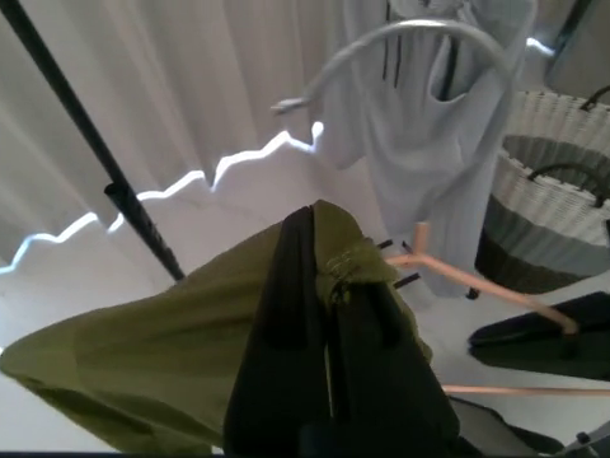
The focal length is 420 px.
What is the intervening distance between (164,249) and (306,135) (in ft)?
3.24

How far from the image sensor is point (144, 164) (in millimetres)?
1440

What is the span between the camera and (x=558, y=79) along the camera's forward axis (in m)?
1.73

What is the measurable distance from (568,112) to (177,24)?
1065 mm

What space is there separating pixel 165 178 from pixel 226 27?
1.953ft

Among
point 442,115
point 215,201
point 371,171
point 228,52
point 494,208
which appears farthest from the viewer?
point 215,201

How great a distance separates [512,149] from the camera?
48.71 inches

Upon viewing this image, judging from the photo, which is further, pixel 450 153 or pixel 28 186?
pixel 28 186

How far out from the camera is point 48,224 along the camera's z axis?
1.43m

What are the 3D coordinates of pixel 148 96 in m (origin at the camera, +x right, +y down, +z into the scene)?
(-0.489, -0.414, 1.260)

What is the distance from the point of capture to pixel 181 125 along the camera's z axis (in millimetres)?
1379

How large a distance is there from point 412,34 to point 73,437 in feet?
4.23

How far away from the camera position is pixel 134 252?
4.725 feet

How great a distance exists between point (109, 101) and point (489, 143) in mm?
1068

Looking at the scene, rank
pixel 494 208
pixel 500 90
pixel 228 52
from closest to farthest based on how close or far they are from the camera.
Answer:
pixel 500 90 → pixel 494 208 → pixel 228 52

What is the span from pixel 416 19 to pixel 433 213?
0.39 metres

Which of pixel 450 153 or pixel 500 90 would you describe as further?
pixel 450 153

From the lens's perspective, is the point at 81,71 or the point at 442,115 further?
the point at 81,71

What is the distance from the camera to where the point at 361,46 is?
0.67m

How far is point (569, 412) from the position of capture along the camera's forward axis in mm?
1089

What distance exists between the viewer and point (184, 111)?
134.6 centimetres

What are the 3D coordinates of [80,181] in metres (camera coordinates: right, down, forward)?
(-0.766, -0.163, 1.364)

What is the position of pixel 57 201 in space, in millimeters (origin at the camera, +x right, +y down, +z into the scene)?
(-862, -95, 1385)
